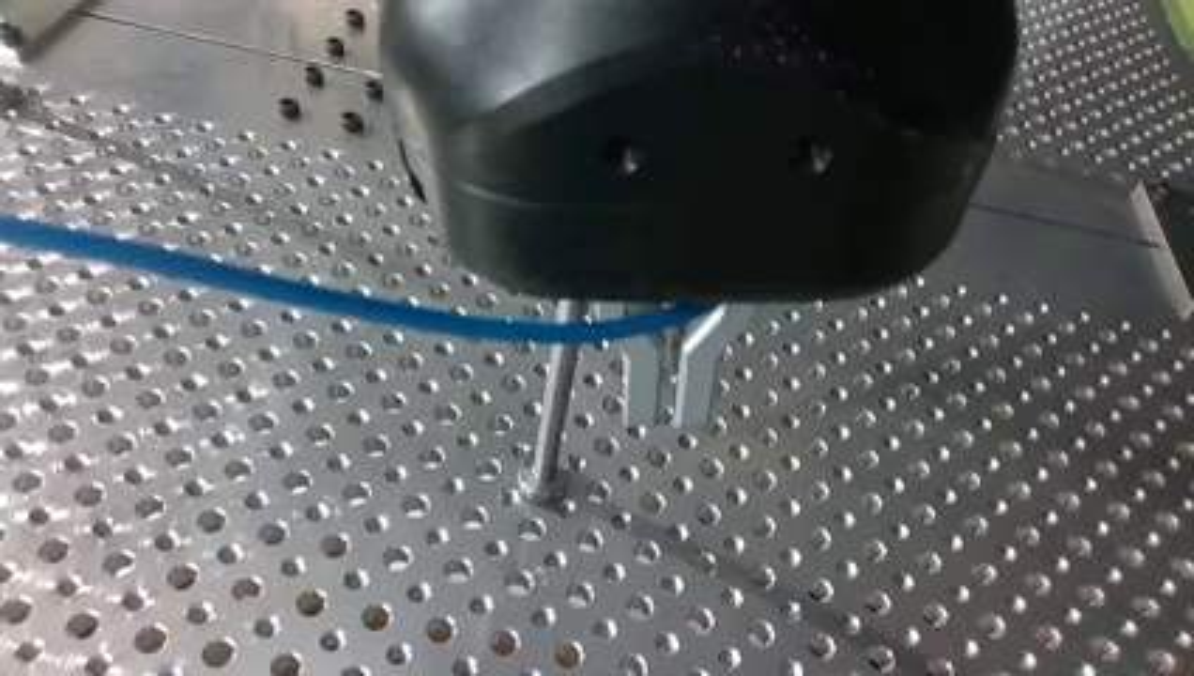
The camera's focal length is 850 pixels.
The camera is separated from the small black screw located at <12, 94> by 39 cm.
